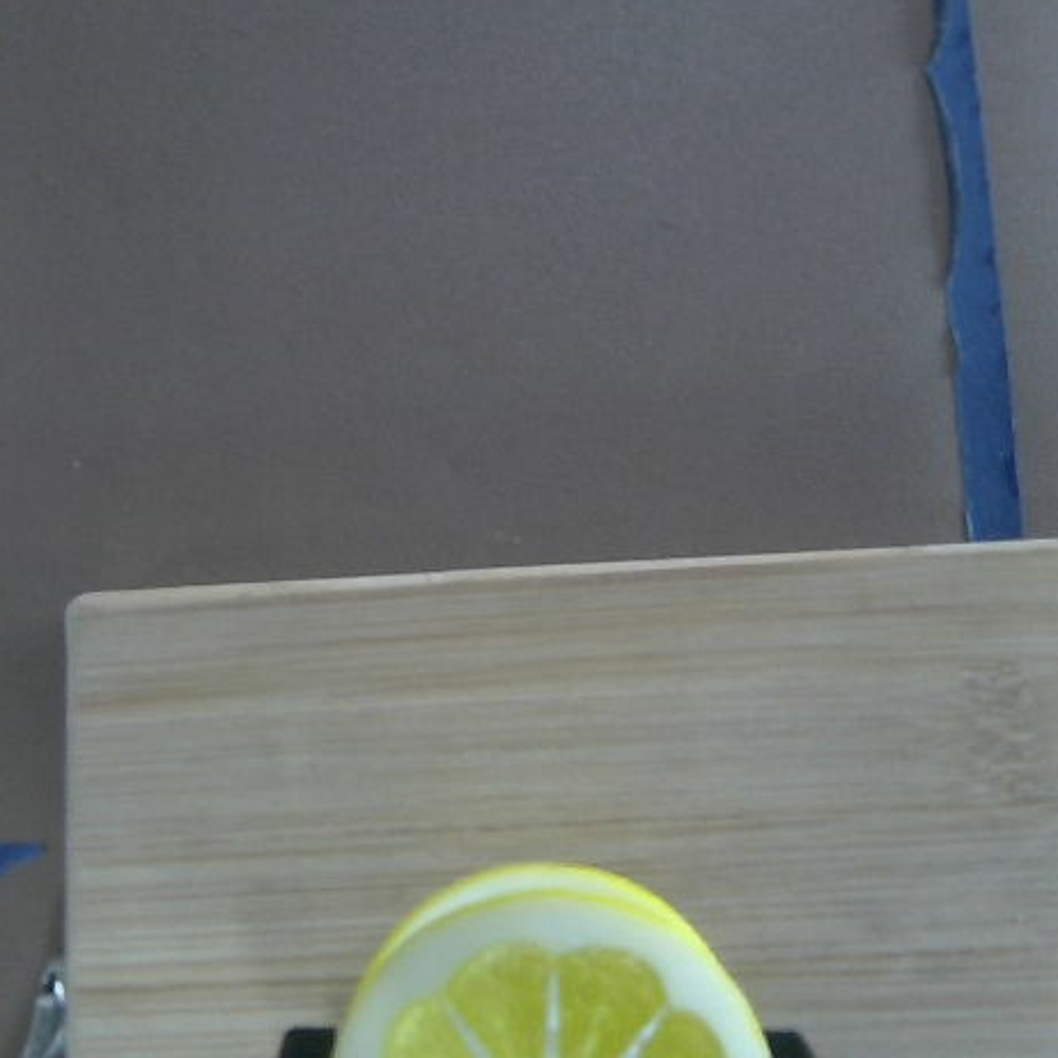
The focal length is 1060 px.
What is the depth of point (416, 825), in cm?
17.6
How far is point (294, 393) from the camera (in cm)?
20.5
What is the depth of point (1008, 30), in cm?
20.6
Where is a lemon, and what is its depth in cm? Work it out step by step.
Position in the image: (533, 960)
Edges: (372, 961), (717, 961)
Span in the image = 717 - 372 = 345 px
Real span ≈ 4.6 cm
Distance = focal length × real span / span in the image = 1060 × 4.6 / 345 = 14.1 cm
